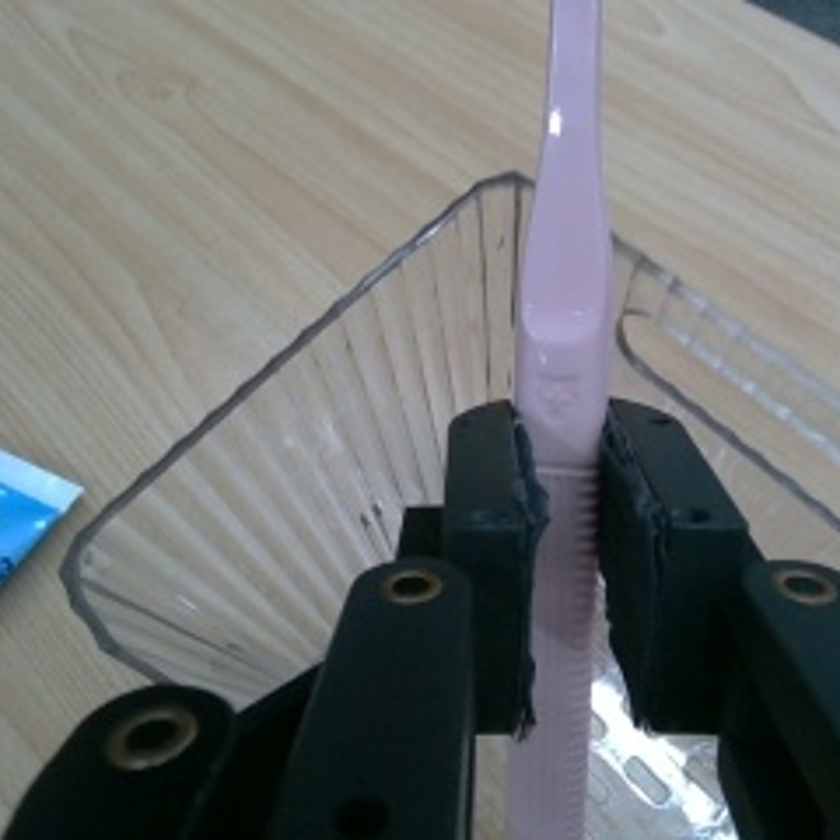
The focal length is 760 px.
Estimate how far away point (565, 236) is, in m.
0.094
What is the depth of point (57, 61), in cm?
31.1
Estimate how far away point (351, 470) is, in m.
0.223
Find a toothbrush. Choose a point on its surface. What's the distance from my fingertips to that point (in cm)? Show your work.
Where the fingertips would meet: pixel (552, 463), depth ≈ 11.2 cm
Toothbrush: pixel (561, 341), depth ≈ 9.3 cm
Forward = object depth - fingertip depth = 9.3 - 11.2 = -1.9 cm
Right of the fingertips ≈ 0.0 cm
Down from the fingertips ≈ -1.6 cm
Distance = √(forward² + right² + down²) = √((-1.9)² + 0.0² + (-1.6)²) = 2.5 cm
